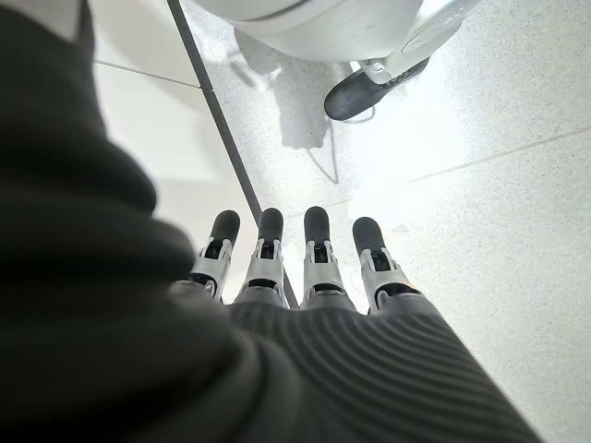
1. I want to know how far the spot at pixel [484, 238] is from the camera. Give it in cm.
50.9 centimetres.
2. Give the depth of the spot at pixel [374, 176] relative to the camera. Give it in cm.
52.4 centimetres.
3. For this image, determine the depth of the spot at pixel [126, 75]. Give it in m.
0.330 metres.
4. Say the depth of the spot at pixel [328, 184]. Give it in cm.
54.3 centimetres.
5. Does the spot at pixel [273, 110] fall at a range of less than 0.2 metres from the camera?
No.
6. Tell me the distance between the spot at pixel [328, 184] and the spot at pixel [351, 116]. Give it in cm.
12.9 centimetres.
